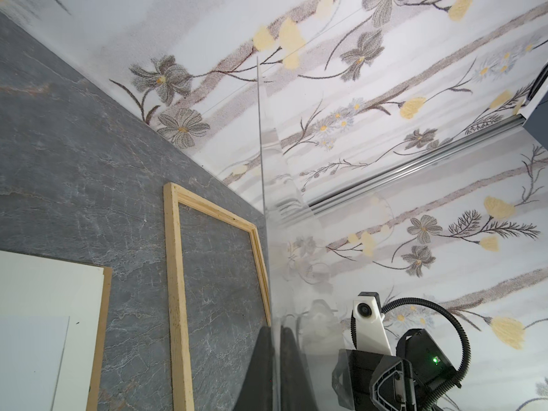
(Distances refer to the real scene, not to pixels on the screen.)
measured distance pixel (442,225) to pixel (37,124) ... 101.3 cm
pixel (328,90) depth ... 54.6 cm
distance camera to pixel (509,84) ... 68.0 cm
